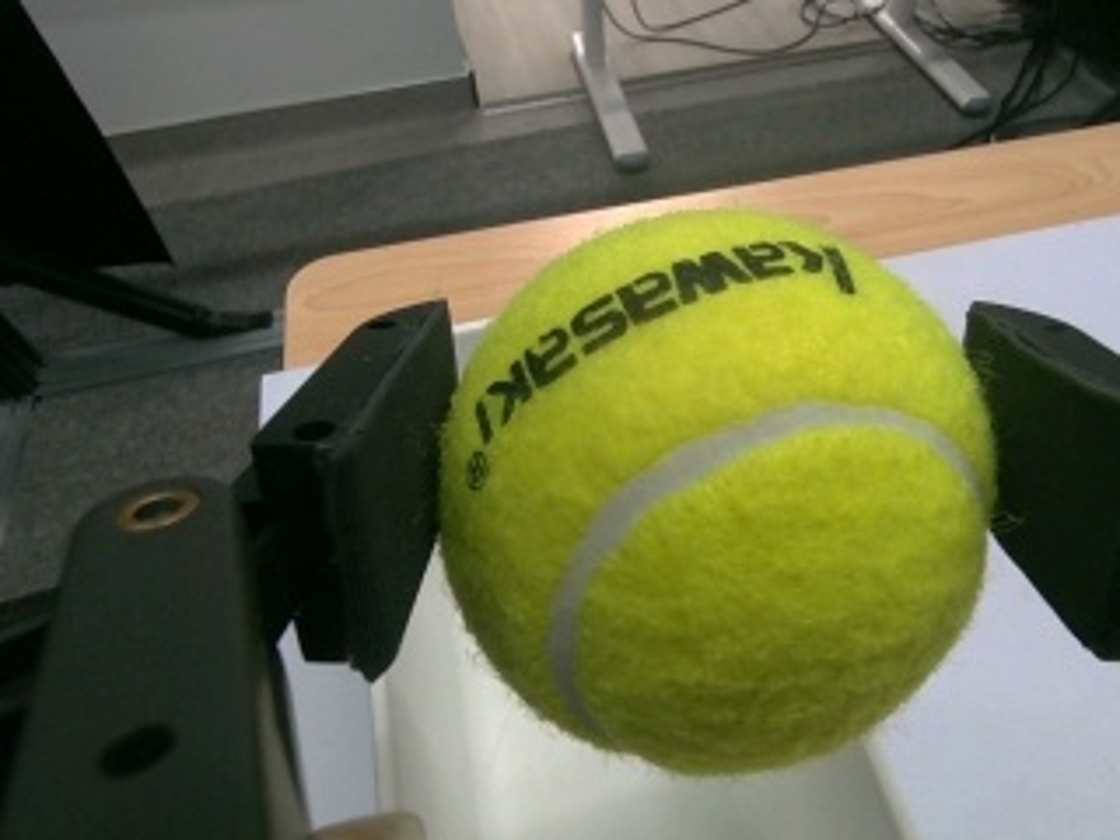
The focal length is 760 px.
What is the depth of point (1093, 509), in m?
0.081
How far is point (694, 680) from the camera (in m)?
0.064
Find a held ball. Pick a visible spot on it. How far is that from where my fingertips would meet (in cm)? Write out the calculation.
Where the fingertips would meet: pixel (690, 386), depth ~ 10.8 cm
Held ball: pixel (712, 491), depth ~ 6.0 cm
Forward = object depth - fingertip depth = 6.0 - 10.8 = -4.8 cm
Right of the fingertips ~ 0.0 cm
Down from the fingertips ~ 1.0 cm
Distance = sqrt(forward**2 + right**2 + down**2) = sqrt((-4.8)**2 + 0.0**2 + 1.0**2) = 4.9 cm
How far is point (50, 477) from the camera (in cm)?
112.2
